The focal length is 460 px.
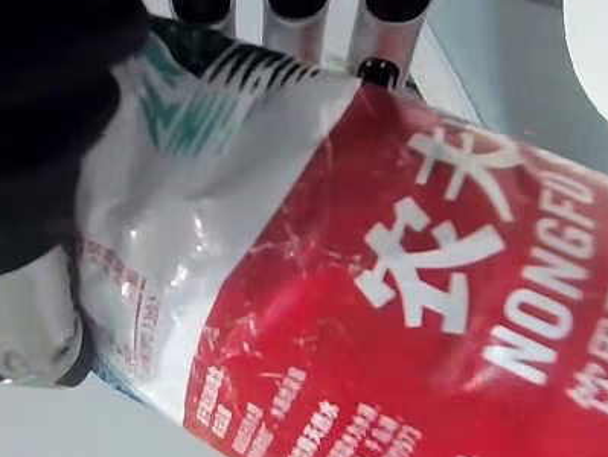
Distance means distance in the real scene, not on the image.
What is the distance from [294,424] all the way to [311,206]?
35 millimetres

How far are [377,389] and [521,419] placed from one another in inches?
0.78

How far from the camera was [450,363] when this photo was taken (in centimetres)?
7.4

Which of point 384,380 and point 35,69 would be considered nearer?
point 35,69

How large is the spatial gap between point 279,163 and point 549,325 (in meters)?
0.046

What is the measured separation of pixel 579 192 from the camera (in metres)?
0.081

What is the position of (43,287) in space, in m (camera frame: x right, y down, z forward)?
(-0.040, 0.009, 0.065)

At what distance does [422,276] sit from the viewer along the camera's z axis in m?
0.075

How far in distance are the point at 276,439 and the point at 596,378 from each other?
0.047 metres

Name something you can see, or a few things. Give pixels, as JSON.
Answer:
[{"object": "water bottle", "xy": [430, 299]}]

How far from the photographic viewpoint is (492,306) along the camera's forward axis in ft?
0.242

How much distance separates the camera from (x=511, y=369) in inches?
2.87

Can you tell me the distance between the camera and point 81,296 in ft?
0.255

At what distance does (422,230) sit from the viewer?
7.5cm

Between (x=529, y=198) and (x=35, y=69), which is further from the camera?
(x=529, y=198)

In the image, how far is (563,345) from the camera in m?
0.074

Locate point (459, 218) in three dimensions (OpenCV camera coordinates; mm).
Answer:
(23, -2, 76)
